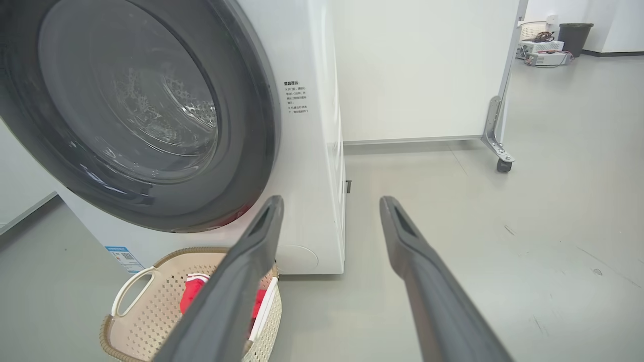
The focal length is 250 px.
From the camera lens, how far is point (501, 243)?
611mm

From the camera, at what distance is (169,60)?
1.131 feet

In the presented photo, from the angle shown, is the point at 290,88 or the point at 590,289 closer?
the point at 290,88

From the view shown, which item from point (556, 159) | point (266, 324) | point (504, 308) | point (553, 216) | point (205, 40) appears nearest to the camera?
point (205, 40)

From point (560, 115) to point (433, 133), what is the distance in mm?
766

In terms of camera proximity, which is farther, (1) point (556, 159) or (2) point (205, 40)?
(1) point (556, 159)

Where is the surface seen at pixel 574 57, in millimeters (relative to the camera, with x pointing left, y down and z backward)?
(-2243, -1082, -2047)

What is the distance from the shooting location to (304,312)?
1.708ft

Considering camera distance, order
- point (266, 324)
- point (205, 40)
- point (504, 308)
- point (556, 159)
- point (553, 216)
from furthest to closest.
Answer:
1. point (556, 159)
2. point (553, 216)
3. point (504, 308)
4. point (266, 324)
5. point (205, 40)

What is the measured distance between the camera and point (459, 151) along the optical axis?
1.000 meters

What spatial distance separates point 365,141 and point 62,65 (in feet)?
2.914

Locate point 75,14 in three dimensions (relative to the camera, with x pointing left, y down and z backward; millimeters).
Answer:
(335, -227, -317)

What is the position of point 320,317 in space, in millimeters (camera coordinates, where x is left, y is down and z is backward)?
(-1, 284, -508)

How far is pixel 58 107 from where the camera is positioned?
1.259ft

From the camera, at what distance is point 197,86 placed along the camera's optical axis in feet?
1.177

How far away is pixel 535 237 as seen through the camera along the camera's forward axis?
613 mm

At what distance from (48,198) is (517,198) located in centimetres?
166.7

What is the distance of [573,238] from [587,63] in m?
2.309

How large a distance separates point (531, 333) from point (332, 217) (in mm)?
426

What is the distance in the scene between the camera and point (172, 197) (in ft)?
1.387

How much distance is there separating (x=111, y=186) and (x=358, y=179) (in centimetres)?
70.4

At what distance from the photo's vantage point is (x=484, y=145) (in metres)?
1.018

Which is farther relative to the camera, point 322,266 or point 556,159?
point 556,159
